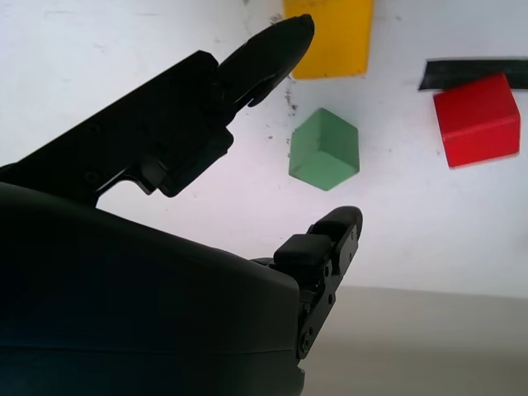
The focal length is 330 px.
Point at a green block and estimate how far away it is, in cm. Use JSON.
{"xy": [325, 144], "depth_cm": 26.8}
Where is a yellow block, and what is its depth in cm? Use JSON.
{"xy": [338, 53], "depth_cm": 18.8}
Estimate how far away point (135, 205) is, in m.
0.50
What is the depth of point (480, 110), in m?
0.23
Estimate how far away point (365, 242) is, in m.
0.53
